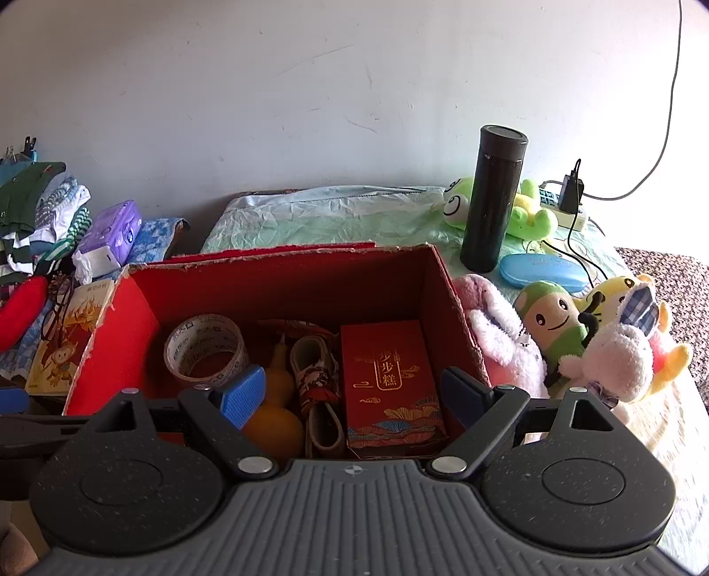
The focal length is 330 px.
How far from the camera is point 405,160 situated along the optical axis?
0.609m

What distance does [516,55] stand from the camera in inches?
17.51

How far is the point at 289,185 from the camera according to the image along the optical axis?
641 mm

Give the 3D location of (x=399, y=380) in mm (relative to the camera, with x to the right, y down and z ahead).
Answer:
(39, 83, 279)

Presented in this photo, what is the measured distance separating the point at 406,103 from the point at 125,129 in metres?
0.585

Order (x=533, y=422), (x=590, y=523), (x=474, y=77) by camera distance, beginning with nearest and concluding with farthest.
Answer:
(x=590, y=523) < (x=533, y=422) < (x=474, y=77)

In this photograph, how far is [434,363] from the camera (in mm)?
286

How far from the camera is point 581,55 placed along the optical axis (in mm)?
416

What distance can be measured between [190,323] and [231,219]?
0.295 m

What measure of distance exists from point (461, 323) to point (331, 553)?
19.8cm

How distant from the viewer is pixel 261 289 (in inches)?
11.62

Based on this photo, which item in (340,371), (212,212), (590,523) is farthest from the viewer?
(212,212)

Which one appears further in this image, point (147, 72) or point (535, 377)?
point (147, 72)

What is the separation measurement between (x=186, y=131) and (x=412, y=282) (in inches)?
21.74

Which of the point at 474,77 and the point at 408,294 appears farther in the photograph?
the point at 474,77

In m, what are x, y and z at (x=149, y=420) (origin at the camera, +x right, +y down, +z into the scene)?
(-0.052, 0.034, 0.066)

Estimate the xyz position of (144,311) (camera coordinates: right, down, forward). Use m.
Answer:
(-0.215, 0.026, 0.287)

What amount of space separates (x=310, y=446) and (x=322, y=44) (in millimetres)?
579

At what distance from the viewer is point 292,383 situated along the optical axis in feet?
0.951

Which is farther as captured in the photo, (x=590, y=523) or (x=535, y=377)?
(x=535, y=377)

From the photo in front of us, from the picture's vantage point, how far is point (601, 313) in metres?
0.318

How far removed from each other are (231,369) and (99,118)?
2.191 ft

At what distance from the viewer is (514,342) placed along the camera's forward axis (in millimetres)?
235
